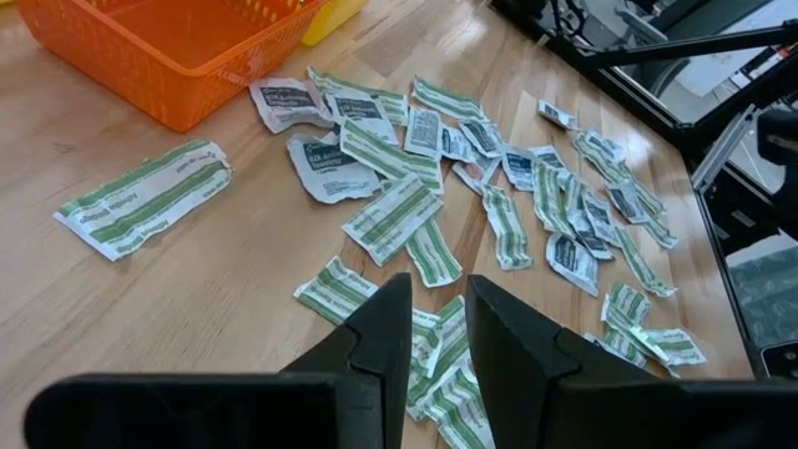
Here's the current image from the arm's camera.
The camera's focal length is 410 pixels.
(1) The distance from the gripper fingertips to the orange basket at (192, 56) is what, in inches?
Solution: 10.2
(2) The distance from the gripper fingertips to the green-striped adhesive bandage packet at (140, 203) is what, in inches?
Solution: 6.7
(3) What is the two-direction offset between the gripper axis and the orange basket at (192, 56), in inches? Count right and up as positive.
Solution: (-6.0, 2.8)
